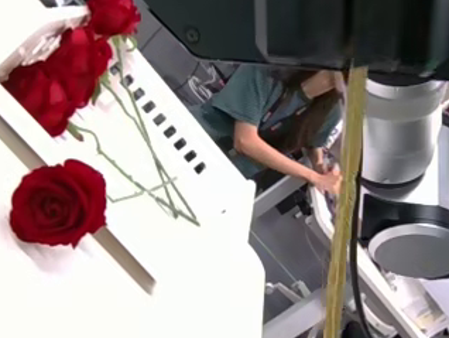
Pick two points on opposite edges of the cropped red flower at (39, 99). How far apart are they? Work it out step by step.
Physical size ≈ 4.8 cm
Opposite edges: (27, 111), (58, 82)
Apparent size = √((58 - 27)² + (111 - 82)²) = 42 px
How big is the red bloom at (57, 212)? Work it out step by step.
Physical size ≈ 7.6 cm
Opposite edges: (57, 166), (57, 243)
Apparent size = 243 - 166 = 77 px
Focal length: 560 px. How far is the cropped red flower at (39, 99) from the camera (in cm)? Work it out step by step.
Depth = focal length × physical size / apparent size = 560 × 4.8 / 42 = 64.0 cm
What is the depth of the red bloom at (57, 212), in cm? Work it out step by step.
Depth = focal length × physical size / apparent size = 560 × 7.6 / 77 = 55.3 cm
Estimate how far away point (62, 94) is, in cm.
65.0
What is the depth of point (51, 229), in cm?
53.2
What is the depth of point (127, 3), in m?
0.743
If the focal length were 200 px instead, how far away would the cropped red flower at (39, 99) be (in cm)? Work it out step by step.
Depth = focal length × physical size / apparent size = 200 × 4.8 / 42 = 22.9 cm
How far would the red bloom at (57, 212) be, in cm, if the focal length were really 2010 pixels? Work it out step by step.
Depth = focal length × physical size / apparent size = 2010 × 7.6 / 77 = 198.4 cm
